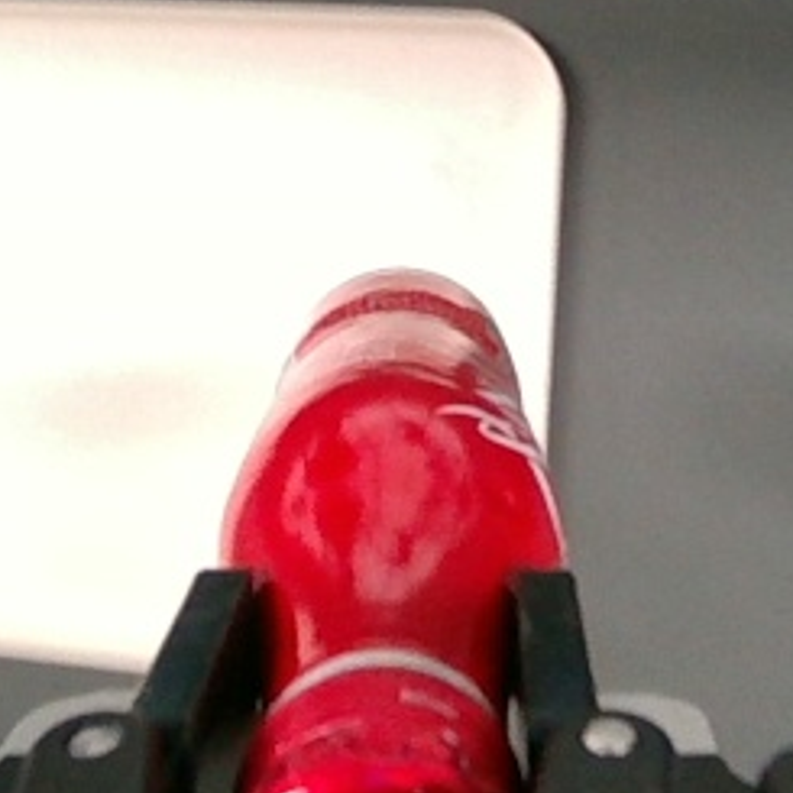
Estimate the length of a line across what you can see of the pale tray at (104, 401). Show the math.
Physical span ≈ 27.2 cm
Edge pixels: (95, 668), (120, 1)
Span in pixels = √((120 - 95)² + (668 - 1)²) = 667 px
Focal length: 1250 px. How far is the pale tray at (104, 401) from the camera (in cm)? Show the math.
Distance from the camera = focal length × physical span / span in pixels = 1250 × 27.2 / 667 = 51.0 cm
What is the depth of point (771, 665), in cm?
47.7
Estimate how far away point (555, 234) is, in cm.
48.1
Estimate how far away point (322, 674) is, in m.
0.123
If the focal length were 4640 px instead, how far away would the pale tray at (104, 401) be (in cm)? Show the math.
Distance from the camera = focal length × physical span / span in pixels = 4640 × 27.2 / 667 = 189.2 cm
